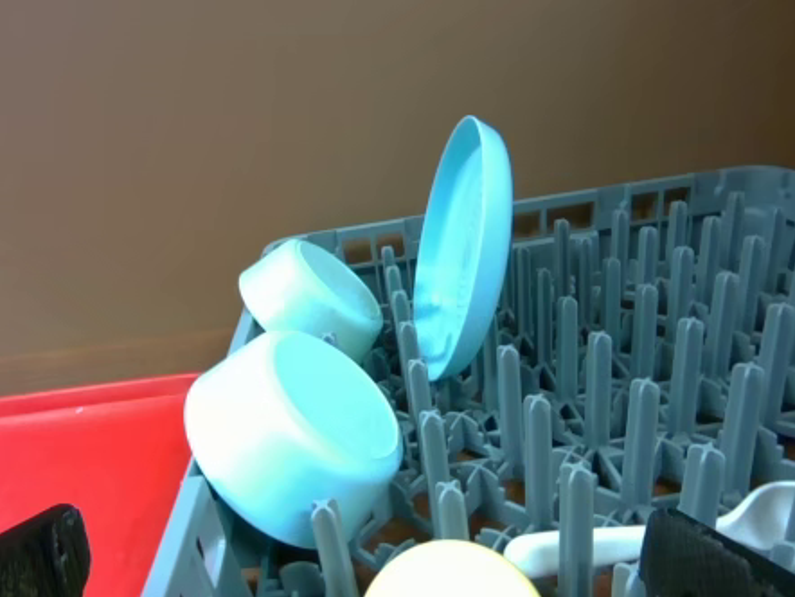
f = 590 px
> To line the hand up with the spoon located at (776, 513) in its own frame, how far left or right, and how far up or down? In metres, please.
Move the gripper 0.194m right and 0.125m down.
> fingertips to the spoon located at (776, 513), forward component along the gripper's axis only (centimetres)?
The spoon located at (776, 513) is 14.1cm ahead.
